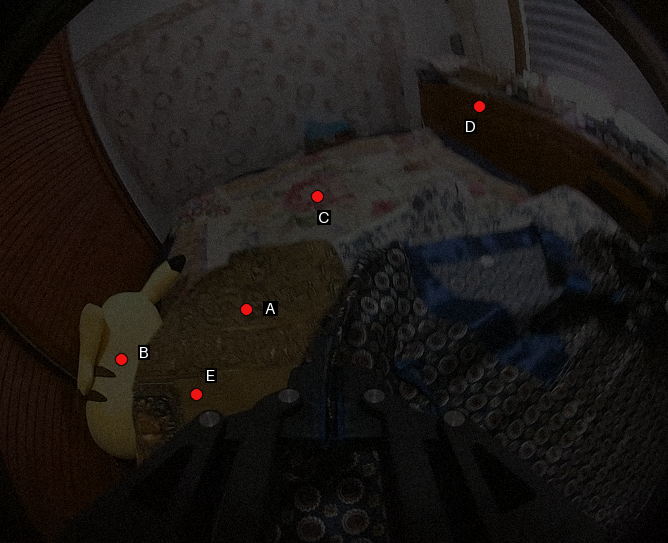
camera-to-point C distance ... 92.2 centimeters.
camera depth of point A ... 20.0 centimeters.
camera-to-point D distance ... 119.8 centimeters.
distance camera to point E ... 15.9 centimeters.
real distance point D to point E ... 192.0 centimeters.
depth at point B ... 37.2 centimeters.
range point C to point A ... 79.4 centimeters.
